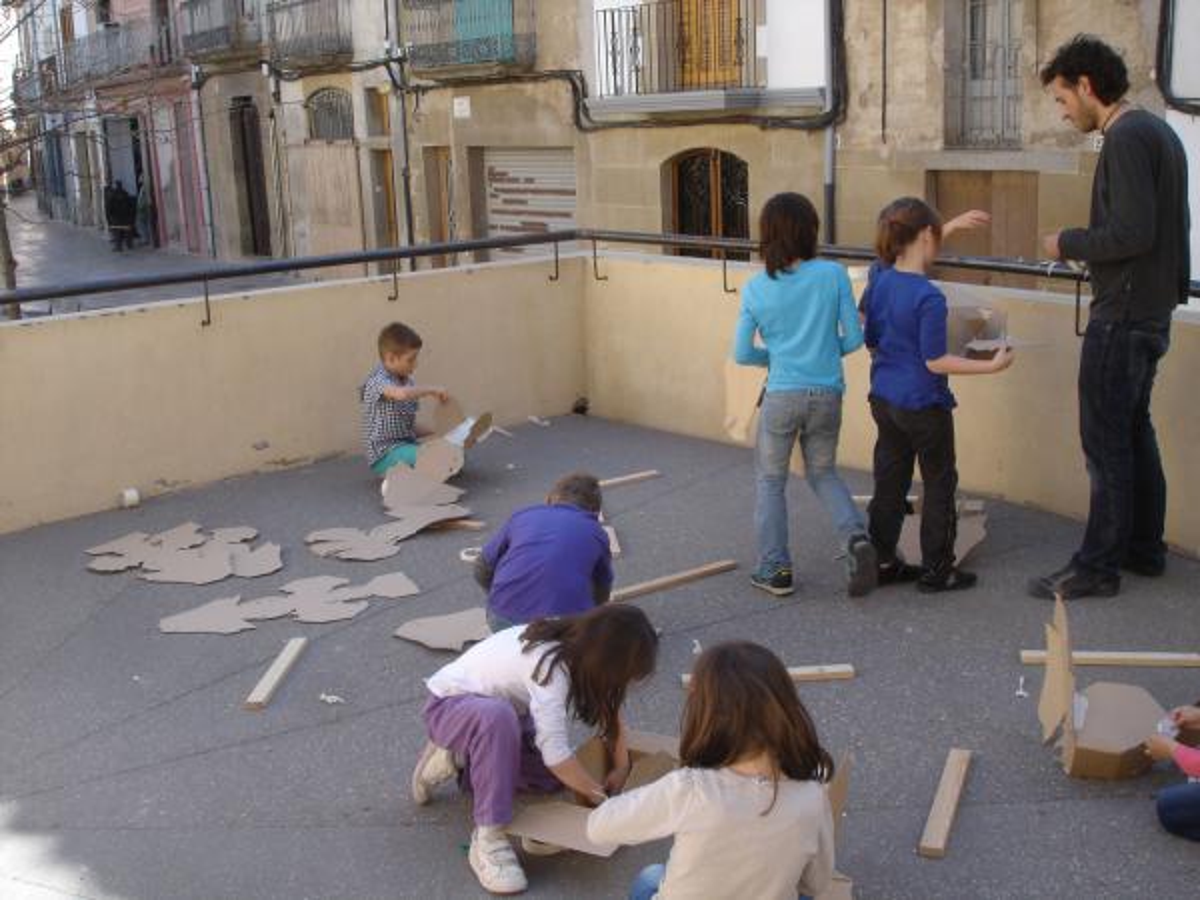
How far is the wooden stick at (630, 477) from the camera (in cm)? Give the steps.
Edges: (600, 484), (660, 472)
True size ≈ 33.1 cm
Size in pixels = √((660 − 600)² + (484 − 472)²) = 61 px
Focal length ≈ 1450 px
Distance from the camera = focal length × true size / size in pixels = 1450 × 33.1 / 61 = 786.8 cm
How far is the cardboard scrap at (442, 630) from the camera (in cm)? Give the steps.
Edges: (396, 637), (488, 620)
True size ≈ 36.2 cm
Size in pixels = √((488 − 396)² + (637 − 620)²) = 94 px
Distance from the camera = focal length × true size / size in pixels = 1450 × 36.2 / 94 = 558.4 cm
